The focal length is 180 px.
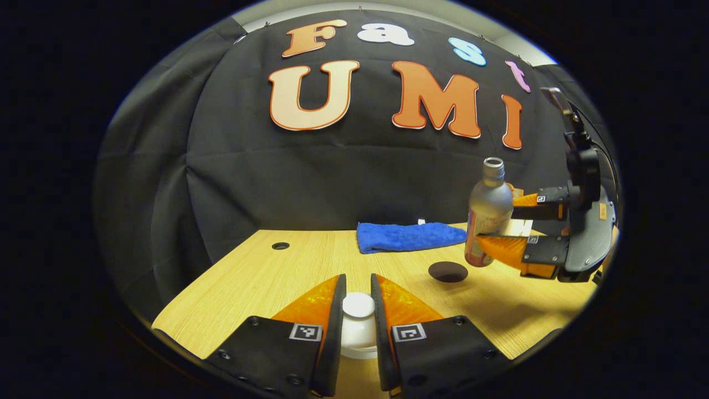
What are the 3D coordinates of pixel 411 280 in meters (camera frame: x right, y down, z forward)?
(0.115, 0.182, 0.327)

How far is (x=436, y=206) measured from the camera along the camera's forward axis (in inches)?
24.13

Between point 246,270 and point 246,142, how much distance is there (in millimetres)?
452

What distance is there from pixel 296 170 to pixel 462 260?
1.873ft

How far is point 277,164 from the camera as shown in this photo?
525mm

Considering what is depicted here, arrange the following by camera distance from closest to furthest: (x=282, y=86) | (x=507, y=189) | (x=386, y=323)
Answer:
(x=386, y=323)
(x=507, y=189)
(x=282, y=86)

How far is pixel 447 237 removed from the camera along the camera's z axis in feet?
1.56

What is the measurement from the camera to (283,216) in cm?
58.3

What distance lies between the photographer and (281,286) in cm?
30.1

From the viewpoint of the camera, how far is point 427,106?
0.48 meters

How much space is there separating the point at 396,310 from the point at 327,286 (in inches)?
2.12

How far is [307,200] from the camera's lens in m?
0.57

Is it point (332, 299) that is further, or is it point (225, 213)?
point (225, 213)

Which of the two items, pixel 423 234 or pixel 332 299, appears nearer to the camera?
pixel 332 299

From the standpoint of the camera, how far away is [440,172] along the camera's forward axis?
57.1 cm

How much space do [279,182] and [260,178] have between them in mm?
73

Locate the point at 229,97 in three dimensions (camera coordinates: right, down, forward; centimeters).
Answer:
(-46.3, -44.4, 40.5)
